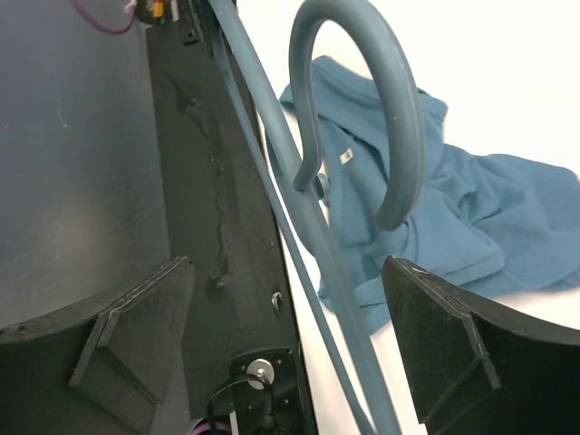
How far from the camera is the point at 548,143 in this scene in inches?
14.88

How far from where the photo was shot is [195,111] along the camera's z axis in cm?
46.5

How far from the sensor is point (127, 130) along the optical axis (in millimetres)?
478

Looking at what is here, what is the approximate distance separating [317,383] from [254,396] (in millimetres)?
67

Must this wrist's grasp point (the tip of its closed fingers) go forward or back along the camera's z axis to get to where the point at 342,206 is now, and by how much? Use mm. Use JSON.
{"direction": "forward", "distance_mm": 228}

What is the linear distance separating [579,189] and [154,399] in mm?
419

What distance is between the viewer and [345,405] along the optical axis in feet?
1.182

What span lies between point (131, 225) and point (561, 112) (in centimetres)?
51.2

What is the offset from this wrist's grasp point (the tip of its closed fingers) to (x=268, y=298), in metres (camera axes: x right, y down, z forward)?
(-0.019, 0.073, 0.248)

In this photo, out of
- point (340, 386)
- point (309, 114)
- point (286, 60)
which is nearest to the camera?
point (309, 114)

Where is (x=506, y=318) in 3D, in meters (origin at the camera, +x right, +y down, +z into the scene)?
(0.050, 0.023, 0.081)

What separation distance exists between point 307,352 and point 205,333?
117 mm

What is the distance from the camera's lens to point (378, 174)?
1.143 ft

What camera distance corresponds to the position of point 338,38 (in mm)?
450

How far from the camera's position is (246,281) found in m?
0.405

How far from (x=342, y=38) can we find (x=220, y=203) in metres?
0.258

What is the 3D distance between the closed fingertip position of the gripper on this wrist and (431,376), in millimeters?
70

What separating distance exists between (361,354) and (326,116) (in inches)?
12.31

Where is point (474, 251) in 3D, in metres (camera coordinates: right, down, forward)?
(0.159, 0.030, 0.302)

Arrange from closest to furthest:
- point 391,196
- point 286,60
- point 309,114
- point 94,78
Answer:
point 391,196
point 309,114
point 286,60
point 94,78

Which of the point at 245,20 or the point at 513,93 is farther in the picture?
the point at 245,20

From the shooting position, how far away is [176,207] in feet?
1.444

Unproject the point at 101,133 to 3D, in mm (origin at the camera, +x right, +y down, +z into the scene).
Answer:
(-255, -113, 484)

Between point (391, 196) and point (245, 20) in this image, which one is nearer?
point (391, 196)

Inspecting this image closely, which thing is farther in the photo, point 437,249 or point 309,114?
point 437,249

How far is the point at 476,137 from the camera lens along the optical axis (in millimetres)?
393

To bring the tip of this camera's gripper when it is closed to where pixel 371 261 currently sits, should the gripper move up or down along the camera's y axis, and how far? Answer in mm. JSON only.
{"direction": "down", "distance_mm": 28}
